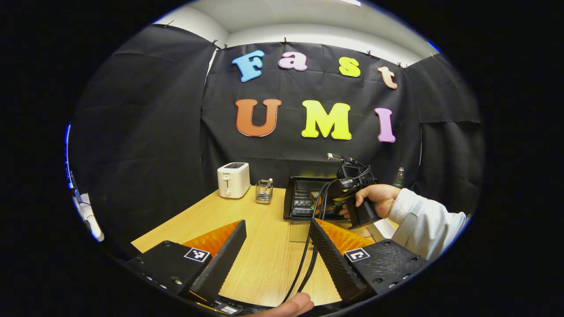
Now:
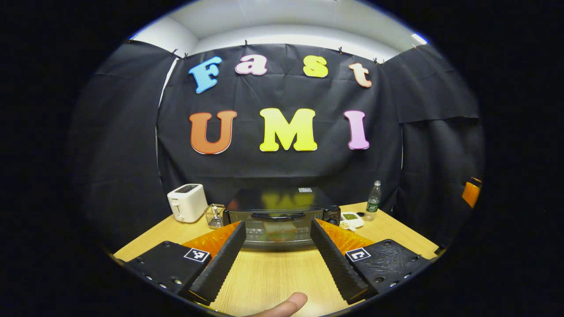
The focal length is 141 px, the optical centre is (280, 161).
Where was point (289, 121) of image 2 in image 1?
[328, 113]
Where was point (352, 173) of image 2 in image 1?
[378, 163]
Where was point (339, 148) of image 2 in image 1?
[369, 140]
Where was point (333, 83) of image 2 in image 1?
[365, 83]
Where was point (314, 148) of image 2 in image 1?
[349, 137]
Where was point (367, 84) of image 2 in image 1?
[393, 86]
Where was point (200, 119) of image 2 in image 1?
[246, 104]
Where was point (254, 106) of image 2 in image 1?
[297, 97]
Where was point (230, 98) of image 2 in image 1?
[275, 88]
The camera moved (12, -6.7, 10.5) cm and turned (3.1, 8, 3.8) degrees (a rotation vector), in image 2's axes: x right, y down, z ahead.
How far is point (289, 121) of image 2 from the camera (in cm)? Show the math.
Match in image 1: (328, 113)
Lens distortion: too large to triangulate
Estimated depth ≈ 79.0 cm
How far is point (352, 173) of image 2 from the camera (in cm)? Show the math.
Match in image 1: (378, 163)
Lens distortion: too large to triangulate
Estimated depth ≈ 80.6 cm
